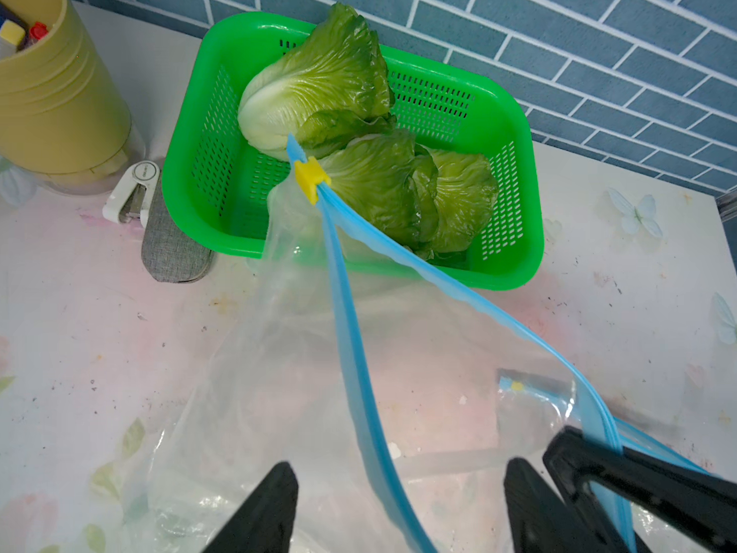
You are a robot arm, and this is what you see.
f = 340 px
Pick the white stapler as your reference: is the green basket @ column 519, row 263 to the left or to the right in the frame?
Right.
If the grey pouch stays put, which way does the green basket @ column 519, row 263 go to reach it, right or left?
Left.
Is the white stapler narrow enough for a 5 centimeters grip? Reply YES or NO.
YES.
